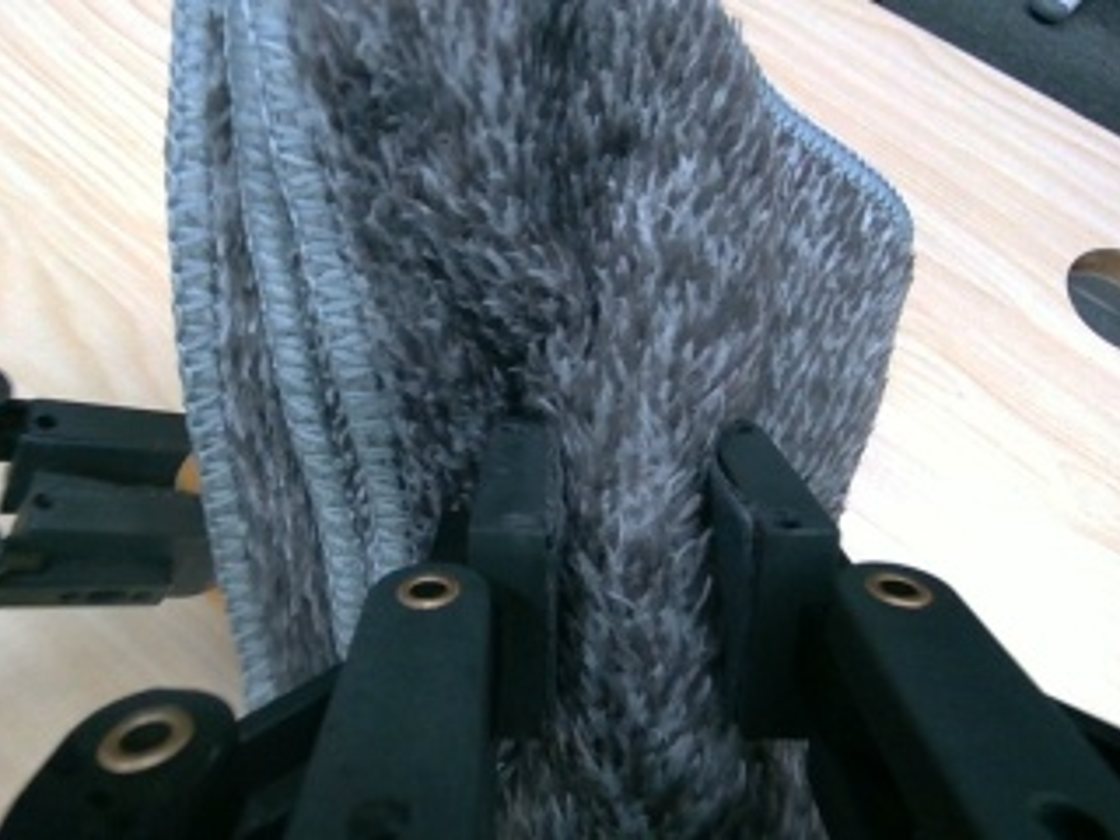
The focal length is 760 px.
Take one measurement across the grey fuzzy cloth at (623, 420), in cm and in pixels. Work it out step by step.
Actual span ~ 10.3 cm
Opposite edges: (190, 420), (873, 420)
Span in the image = 873 - 190 = 683 px
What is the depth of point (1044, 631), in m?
0.240
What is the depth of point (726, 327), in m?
0.088
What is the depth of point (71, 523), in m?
0.142
